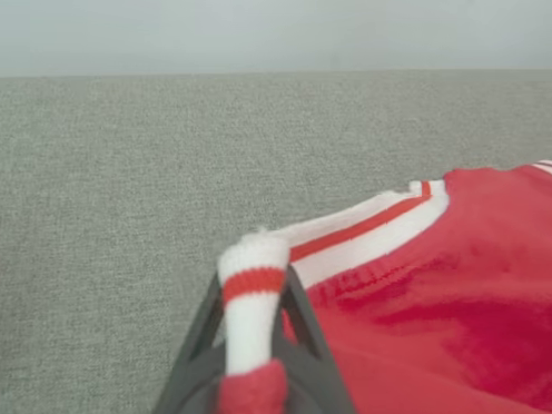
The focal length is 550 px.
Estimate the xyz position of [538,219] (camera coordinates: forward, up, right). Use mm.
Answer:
(229, -6, 109)

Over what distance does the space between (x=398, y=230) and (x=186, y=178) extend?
0.101 meters

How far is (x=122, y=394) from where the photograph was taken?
0.166 meters

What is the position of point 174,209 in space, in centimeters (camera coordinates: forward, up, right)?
(23.4, -0.1, -4.4)

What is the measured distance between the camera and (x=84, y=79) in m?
0.349

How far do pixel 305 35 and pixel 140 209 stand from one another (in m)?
0.325

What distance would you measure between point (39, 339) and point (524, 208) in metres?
0.202

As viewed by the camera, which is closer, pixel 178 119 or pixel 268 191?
pixel 268 191

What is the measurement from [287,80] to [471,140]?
0.122 m

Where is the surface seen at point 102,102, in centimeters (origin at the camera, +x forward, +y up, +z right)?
(30.9, 5.9, -9.9)

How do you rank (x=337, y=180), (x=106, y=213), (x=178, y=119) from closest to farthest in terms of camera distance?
(x=106, y=213), (x=337, y=180), (x=178, y=119)

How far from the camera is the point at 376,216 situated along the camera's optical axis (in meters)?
0.223

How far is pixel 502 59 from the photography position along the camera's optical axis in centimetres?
56.6

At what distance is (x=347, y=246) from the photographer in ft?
0.674

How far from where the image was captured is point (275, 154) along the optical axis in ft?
0.900

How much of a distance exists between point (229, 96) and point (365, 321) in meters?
0.185

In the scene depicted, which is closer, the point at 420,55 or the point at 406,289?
the point at 406,289

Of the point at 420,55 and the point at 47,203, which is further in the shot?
the point at 420,55

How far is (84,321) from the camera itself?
18.5cm

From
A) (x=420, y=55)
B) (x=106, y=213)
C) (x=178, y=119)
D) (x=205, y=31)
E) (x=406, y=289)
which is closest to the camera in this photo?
(x=406, y=289)

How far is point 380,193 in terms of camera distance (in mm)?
254

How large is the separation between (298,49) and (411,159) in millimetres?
262

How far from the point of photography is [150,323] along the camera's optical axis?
18.8 cm
